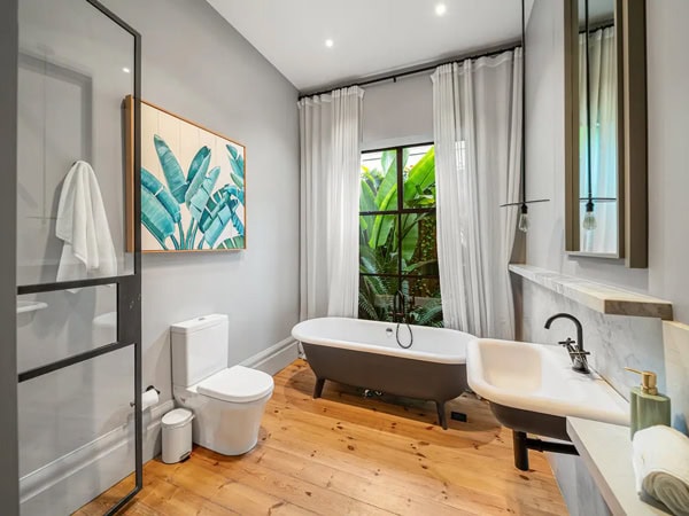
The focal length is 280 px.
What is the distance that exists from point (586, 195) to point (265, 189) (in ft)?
8.11

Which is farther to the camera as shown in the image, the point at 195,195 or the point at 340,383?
the point at 340,383

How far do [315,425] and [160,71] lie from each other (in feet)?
8.81

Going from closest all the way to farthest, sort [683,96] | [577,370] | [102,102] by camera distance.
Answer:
1. [683,96]
2. [577,370]
3. [102,102]

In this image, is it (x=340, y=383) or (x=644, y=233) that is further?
(x=340, y=383)

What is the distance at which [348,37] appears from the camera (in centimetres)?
243

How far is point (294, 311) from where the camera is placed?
332 centimetres

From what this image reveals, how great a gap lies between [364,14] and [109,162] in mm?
2103

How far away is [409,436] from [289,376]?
4.47 feet

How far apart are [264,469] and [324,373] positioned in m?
0.87

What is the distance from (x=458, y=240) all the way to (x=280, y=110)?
228 centimetres

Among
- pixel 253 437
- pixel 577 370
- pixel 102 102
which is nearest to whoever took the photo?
pixel 577 370

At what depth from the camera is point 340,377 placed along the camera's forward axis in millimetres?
2402

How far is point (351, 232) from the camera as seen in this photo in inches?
119

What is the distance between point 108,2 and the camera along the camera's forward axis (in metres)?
1.55

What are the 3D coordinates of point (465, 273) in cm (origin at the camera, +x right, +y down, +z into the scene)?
(115, 15, 266)

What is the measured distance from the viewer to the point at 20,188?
3.82 feet

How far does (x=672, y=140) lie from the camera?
71 centimetres

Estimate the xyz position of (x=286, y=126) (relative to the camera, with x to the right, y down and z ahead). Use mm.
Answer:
(-641, -1453, 3102)

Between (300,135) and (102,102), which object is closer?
(102,102)

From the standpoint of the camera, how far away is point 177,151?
188cm

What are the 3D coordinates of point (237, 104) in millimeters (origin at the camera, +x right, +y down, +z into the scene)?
(-938, -1339, 2451)

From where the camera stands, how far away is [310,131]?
10.6 feet
